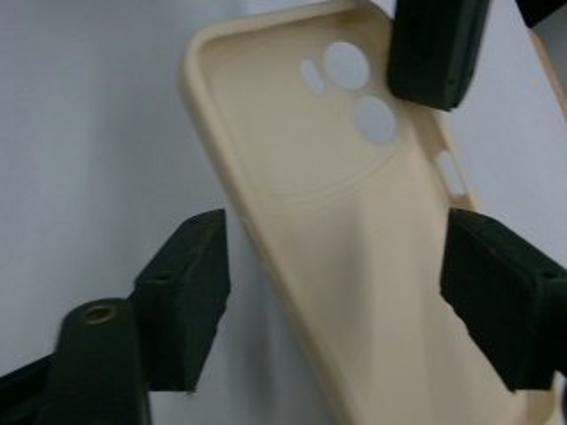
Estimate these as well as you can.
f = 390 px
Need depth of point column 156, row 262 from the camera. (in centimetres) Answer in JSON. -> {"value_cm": 7.3}
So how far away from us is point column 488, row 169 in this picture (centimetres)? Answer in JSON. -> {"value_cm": 29.1}
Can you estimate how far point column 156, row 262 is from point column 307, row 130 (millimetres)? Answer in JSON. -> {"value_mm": 70}
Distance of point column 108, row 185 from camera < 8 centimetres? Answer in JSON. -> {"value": false}
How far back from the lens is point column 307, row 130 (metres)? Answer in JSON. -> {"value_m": 0.124}
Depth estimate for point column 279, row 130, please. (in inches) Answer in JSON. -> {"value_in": 4.7}
